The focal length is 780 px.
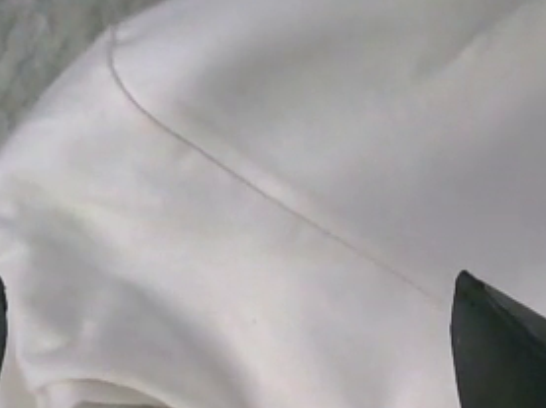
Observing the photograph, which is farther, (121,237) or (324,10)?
(121,237)

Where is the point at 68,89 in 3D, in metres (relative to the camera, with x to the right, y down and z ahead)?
(-0.058, -0.032, 0.216)

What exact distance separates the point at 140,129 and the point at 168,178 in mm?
16

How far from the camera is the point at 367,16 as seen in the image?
197 millimetres

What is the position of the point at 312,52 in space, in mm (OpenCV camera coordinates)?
(10, -39, 202)

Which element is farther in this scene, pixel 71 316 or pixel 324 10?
pixel 71 316

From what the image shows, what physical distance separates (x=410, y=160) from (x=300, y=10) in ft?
0.166

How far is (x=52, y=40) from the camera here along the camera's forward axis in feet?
0.942

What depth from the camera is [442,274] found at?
21.6 cm

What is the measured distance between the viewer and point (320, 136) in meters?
0.210

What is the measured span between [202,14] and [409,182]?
7.2 centimetres

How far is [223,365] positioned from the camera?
227 millimetres

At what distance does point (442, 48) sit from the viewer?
0.205 metres

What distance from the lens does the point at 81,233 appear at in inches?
8.88

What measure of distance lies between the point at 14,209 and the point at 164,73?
0.201 feet

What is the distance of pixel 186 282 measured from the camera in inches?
8.90

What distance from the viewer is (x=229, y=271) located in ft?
0.728

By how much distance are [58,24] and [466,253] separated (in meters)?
0.171

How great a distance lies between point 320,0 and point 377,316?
0.087 meters

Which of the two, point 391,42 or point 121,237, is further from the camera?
point 121,237

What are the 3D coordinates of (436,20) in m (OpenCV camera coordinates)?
(0.042, -0.047, 0.199)
